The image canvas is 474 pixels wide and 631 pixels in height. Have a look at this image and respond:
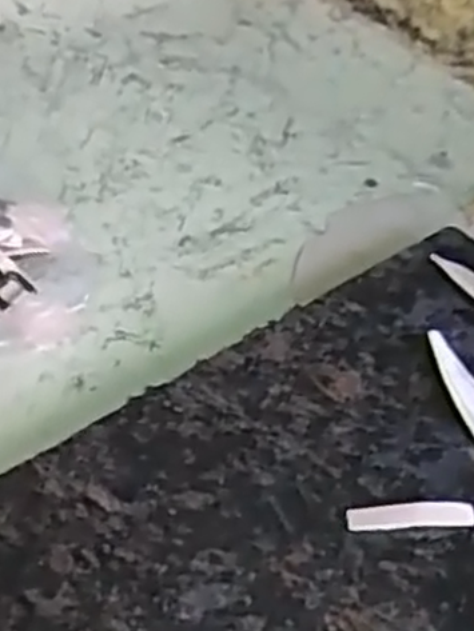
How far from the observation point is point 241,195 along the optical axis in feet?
1.785

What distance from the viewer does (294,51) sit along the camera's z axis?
66.4 centimetres

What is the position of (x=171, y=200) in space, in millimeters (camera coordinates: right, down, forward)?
(-36, -63, 539)

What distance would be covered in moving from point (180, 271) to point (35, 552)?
0.191 metres

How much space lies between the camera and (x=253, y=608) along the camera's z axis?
33.7cm

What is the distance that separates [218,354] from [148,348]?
0.047 meters

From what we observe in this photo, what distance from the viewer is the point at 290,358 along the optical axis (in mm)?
423

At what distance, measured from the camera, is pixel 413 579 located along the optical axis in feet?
1.145

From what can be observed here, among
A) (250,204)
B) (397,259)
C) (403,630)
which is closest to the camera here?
(403,630)

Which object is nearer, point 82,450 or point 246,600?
point 246,600

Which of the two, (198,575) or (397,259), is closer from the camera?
(198,575)

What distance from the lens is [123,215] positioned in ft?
1.723

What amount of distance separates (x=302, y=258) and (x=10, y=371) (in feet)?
0.533

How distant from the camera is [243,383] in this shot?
412 mm

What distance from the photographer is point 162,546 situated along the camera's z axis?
35.4 centimetres

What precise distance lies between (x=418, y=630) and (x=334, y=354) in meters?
0.133

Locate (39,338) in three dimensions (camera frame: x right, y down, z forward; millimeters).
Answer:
(-92, 11, 452)

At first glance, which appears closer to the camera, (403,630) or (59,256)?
(403,630)

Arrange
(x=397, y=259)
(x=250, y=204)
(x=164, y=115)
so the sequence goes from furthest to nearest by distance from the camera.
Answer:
1. (x=164, y=115)
2. (x=250, y=204)
3. (x=397, y=259)

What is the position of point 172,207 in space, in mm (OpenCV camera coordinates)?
(-35, -59, 535)

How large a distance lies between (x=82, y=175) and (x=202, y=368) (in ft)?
0.590

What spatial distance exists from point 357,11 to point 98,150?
0.247m

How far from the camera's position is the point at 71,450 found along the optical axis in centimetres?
38.5
